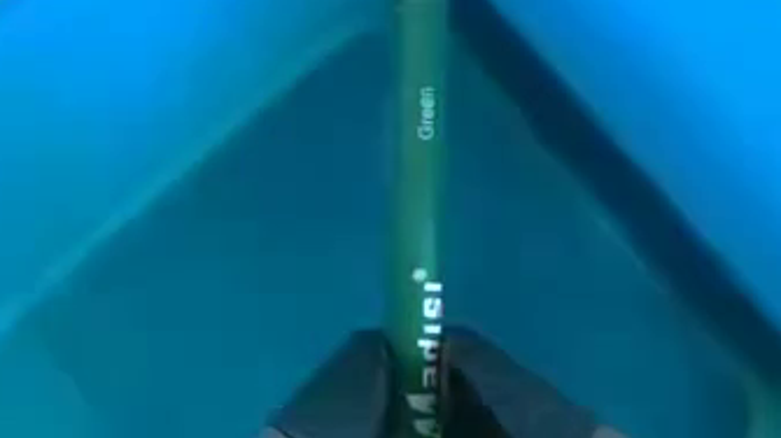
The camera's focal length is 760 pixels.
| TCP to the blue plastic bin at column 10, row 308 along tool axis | 0.014m |
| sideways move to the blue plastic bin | 0.065m left |
